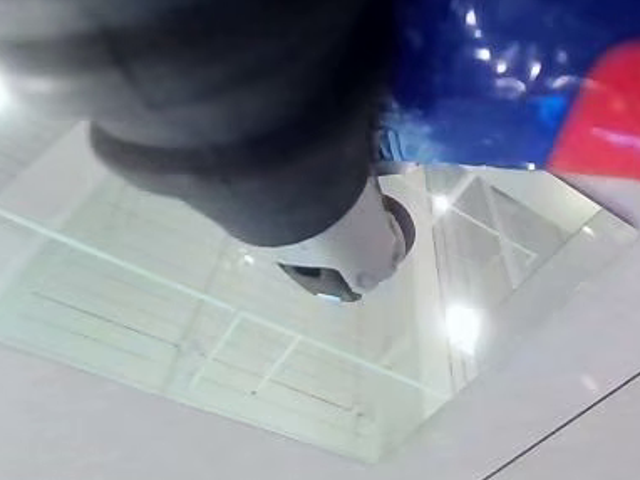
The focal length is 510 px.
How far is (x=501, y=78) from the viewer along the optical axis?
0.219 feet

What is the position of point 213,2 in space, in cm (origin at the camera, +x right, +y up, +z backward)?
(-1.0, 2.2, -4.8)

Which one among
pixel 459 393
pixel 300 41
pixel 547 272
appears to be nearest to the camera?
pixel 300 41

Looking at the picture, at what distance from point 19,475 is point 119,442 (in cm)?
21.6

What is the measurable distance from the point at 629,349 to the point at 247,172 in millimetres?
720

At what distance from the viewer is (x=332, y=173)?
0.252 ft

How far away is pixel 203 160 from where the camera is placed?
6.5 cm

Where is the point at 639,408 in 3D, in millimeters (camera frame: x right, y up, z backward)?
(470, -249, -709)

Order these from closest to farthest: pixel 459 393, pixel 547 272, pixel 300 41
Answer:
pixel 300 41 < pixel 547 272 < pixel 459 393

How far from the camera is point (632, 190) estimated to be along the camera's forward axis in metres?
0.49

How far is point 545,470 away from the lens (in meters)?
0.82

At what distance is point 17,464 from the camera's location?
35.40 inches

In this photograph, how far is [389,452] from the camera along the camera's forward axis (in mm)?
823

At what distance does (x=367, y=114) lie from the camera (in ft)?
0.24

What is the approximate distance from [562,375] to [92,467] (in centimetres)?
75.7

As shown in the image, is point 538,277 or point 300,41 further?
point 538,277

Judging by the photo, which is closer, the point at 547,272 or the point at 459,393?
the point at 547,272

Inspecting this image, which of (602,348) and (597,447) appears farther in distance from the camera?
(597,447)

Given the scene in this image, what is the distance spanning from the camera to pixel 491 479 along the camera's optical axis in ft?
2.78

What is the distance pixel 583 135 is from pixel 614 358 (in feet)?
2.31

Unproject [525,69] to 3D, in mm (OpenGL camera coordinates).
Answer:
(28, 23, -65)

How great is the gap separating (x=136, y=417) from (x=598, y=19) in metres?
0.86
